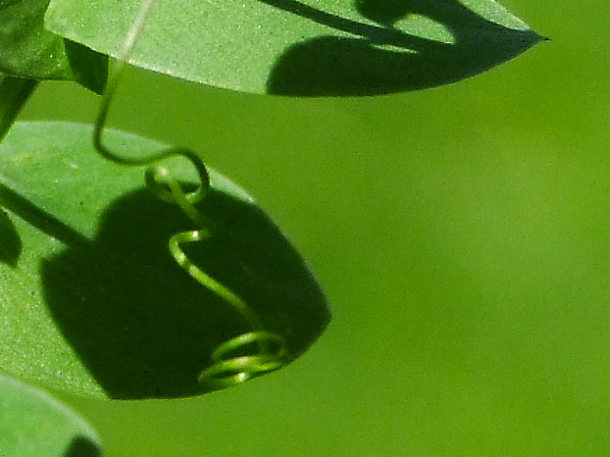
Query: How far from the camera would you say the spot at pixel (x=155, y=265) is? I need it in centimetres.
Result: 12.3
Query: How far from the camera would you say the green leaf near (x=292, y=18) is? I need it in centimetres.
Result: 11.0
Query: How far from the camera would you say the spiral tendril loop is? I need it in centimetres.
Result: 12.0
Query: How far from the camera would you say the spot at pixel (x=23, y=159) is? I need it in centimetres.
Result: 12.4
